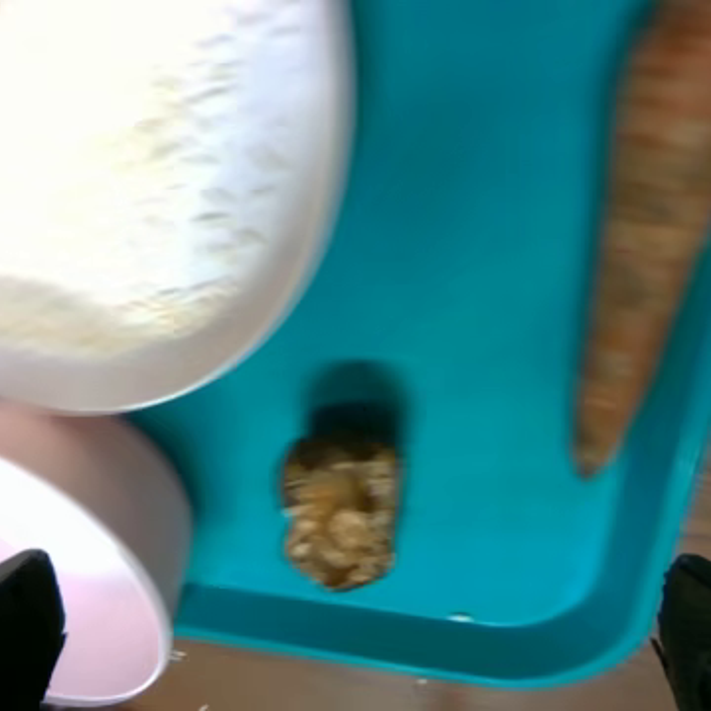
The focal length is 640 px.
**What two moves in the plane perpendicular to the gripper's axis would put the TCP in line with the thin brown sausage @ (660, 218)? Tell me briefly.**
That's 6.1 cm right and 4.2 cm up.

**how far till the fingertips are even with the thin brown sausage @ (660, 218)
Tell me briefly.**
Close to 5.7 cm.

